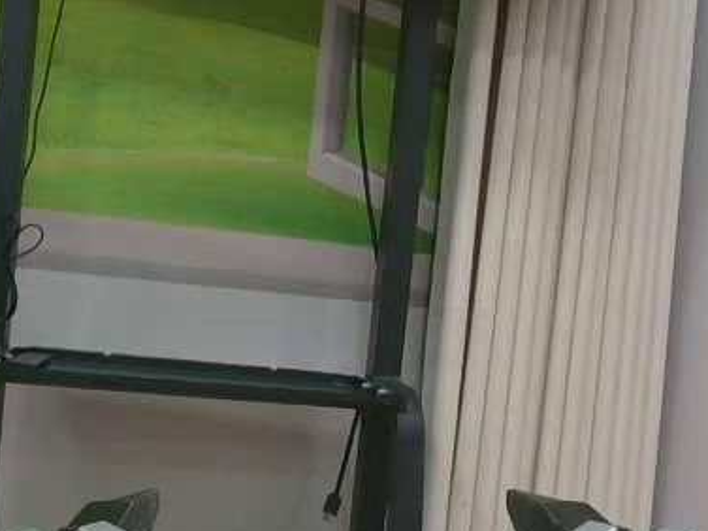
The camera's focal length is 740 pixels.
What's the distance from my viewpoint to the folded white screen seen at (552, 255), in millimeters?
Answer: 1094 mm
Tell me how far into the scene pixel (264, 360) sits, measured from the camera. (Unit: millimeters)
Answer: 1115 mm
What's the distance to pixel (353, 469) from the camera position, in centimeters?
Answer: 112.1 cm
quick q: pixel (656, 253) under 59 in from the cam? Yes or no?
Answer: yes
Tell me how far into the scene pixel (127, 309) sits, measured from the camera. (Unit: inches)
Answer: 41.6 in
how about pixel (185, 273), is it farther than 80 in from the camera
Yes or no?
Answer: no
